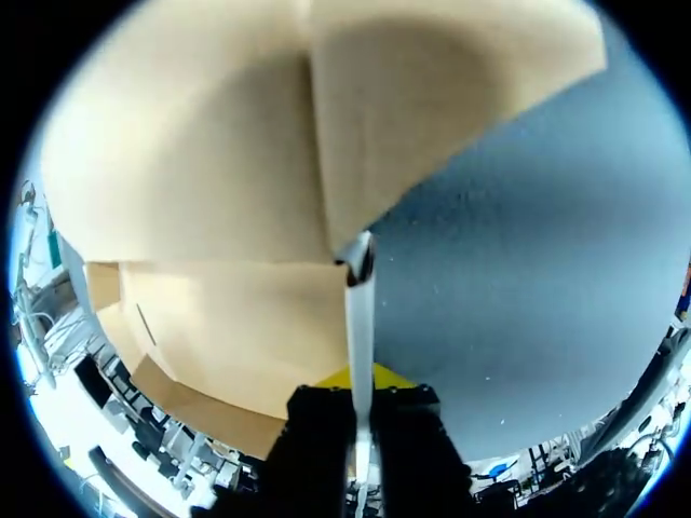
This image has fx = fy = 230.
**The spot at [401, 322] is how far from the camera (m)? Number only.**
0.094

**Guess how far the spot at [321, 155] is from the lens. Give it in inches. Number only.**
2.5

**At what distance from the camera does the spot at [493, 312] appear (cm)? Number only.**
8.7

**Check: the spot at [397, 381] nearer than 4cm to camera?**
No

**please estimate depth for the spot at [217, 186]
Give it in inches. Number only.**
2.7

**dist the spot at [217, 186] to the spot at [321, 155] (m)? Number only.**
0.043

